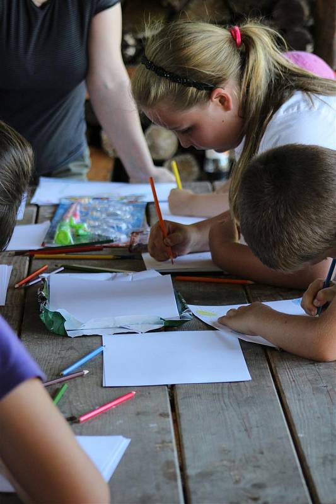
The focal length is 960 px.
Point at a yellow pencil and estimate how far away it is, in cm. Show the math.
Position in the image: (74, 256)
Edge pixels: (33, 256), (118, 257)
Apparent span = √((118 − 33)² + (257 − 256)²) = 85 px
Physical span ≈ 17.7 cm
Depth = focal length × physical span / apparent span = 960 × 17.7 / 85 = 199.9 cm
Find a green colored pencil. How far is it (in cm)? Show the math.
Position in the image: (93, 269)
Edge pixels: (57, 265), (135, 272)
Apparent span = √((135 − 57)² + (272 − 265)²) = 78 px
Physical span ≈ 15.8 cm
Depth = focal length × physical span / apparent span = 960 × 15.8 / 78 = 194.5 cm
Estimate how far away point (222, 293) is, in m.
1.850
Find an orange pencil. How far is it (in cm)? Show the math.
Position in the image: (159, 214)
Edge pixels: (149, 177), (173, 263)
Apparent span = √((173 − 149)² + (263 − 177)²) = 89 px
Physical span ≈ 18.7 cm
Depth = focal length × physical span / apparent span = 960 × 18.7 / 89 = 201.7 cm
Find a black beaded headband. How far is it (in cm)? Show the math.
Position in the image: (175, 76)
Edge pixels: (141, 62), (211, 90)
Apparent span = √((211 − 141)² + (90 − 62)²) = 75 px
Physical span ≈ 14.7 cm
Depth = focal length × physical span / apparent span = 960 × 14.7 / 75 = 188.2 cm
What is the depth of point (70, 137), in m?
2.513
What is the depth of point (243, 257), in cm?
188.6
